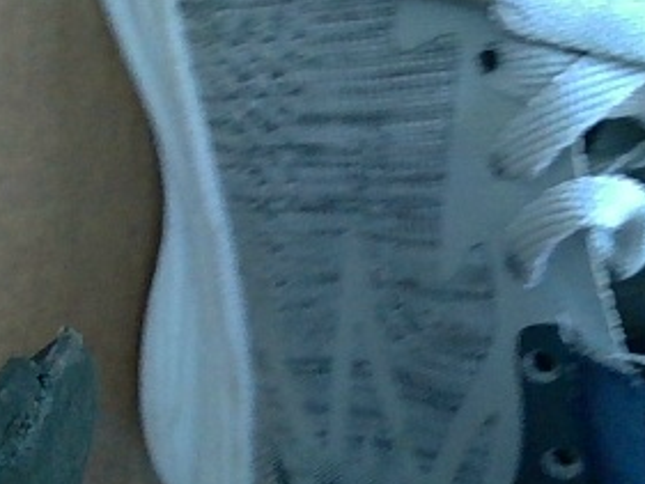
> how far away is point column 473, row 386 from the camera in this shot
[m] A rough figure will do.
0.14 meters
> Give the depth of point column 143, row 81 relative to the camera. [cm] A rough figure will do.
17 centimeters
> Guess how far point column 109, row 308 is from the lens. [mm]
208 millimeters
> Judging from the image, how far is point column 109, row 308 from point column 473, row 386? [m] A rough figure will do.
0.10 meters
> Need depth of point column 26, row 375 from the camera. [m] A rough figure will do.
0.09 meters
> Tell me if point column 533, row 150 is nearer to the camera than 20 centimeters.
yes
